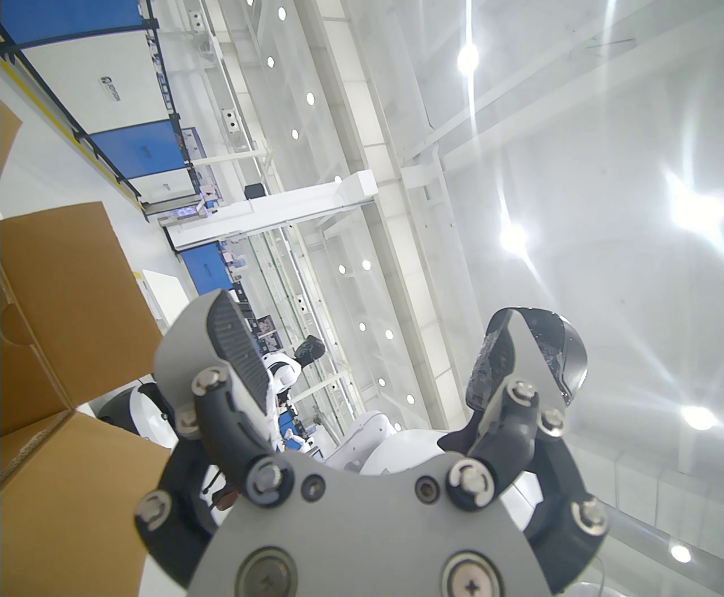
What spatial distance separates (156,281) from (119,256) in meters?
1.447

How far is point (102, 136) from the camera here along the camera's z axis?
2.828m

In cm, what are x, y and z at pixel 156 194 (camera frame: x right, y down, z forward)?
(-366.0, -178.1, 446.1)

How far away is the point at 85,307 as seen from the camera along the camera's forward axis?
0.984ft

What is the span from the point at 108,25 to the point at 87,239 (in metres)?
2.916

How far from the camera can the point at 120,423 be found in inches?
57.04

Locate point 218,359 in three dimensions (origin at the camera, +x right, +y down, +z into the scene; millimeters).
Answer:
(-48, 19, 84)

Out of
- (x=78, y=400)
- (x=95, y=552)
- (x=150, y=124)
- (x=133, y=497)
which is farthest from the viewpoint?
(x=150, y=124)

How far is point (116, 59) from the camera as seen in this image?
6.621 feet

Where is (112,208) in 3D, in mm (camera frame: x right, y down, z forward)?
(-3263, -1135, 3237)

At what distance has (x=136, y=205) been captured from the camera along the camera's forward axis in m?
4.199

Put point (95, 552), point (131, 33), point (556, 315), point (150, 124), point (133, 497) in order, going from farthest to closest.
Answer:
point (150, 124)
point (131, 33)
point (556, 315)
point (133, 497)
point (95, 552)

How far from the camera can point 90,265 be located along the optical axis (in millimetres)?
300

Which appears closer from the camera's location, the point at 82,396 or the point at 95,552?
the point at 95,552

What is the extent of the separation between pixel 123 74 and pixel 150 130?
2.998ft

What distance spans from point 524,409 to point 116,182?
5.457 metres

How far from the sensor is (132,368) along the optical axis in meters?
0.332

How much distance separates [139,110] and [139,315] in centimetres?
377.7

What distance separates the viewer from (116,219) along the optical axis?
322.2 cm

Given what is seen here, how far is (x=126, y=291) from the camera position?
1.057ft

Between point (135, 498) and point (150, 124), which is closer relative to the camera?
point (135, 498)

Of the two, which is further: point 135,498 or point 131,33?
point 131,33

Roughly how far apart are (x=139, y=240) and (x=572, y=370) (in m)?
5.073
